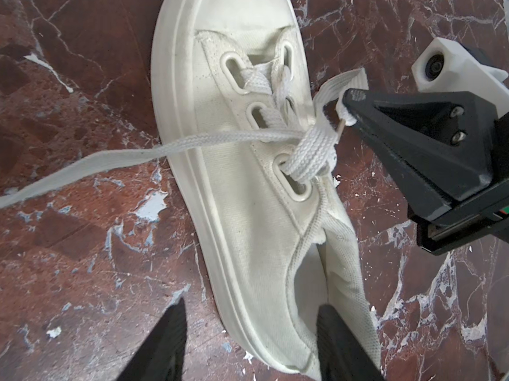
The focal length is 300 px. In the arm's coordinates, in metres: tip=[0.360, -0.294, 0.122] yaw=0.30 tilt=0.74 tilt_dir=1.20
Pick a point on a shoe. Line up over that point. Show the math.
Shoe: at (230, 69)
Going straight down, the gripper lands at: (160, 253)
Error right in the image ≈ 0.024 m
Error up in the image ≈ 0.101 m
Image right, in the arm's axes = (cos(yaw), sin(yaw)) = (cos(0.30), sin(0.30)) = (0.955, 0.296)
Image up, in the arm's axes = (-sin(yaw), cos(yaw)) = (-0.296, 0.955)
Move = error right * image right + error up * image up = 0.024 * (0.955, 0.296) + 0.101 * (-0.296, 0.955) = (-0.007, 0.104) m
Target = tip + move = (0.360, -0.294) + (-0.007, 0.104) = (0.353, -0.190) m
Length of the move = sqrt((-0.007)^2 + 0.104^2) = 0.104 m
Lined up already (within 0.02 m)? 0.104 >= 0.02, so no
